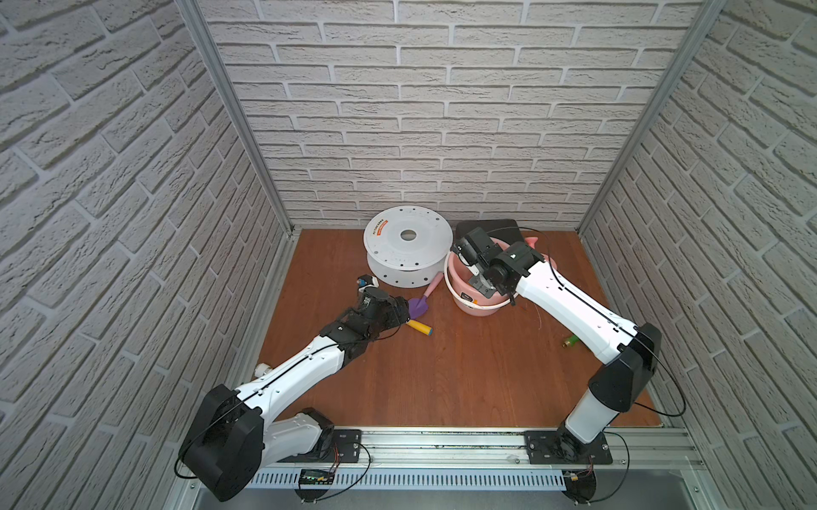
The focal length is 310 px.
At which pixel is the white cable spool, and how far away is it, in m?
(405, 247), 1.046 m
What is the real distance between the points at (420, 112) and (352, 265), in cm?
55.3
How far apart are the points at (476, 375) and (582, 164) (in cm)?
77.8
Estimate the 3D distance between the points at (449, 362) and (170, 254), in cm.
73.7
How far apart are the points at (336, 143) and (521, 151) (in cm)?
59.8
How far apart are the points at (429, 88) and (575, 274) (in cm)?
79.3
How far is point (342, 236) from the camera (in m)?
1.221
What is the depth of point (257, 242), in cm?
104.1
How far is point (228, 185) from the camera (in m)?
0.880
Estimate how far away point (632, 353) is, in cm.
43.9
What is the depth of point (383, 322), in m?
0.727
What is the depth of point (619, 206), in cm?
104.8
